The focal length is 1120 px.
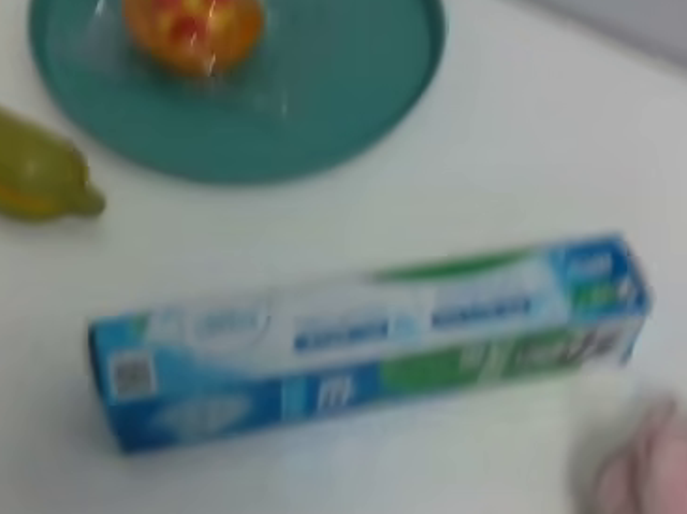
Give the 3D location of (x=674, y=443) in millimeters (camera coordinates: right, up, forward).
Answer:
(133, -75, 454)

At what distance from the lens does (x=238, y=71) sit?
59.3 centimetres

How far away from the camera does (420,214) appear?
55.5cm

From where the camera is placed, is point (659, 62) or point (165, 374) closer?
point (165, 374)

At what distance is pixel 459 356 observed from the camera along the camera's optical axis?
0.482m

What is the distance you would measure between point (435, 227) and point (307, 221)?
62 mm

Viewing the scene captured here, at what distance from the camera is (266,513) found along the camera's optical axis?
473 millimetres

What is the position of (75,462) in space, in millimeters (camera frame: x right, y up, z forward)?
(-114, -88, 479)

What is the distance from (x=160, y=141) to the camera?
0.560 metres

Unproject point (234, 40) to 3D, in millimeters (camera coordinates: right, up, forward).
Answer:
(-56, 111, 580)

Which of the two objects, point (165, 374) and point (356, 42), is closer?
point (165, 374)

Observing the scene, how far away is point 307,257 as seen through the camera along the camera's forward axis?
535 millimetres

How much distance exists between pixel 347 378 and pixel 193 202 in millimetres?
138

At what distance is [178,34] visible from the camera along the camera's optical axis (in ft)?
1.880

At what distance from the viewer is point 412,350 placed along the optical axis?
469mm

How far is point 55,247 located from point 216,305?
108 millimetres

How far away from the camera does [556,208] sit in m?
0.564

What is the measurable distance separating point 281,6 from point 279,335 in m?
0.236

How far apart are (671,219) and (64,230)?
299 mm

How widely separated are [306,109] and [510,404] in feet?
0.602
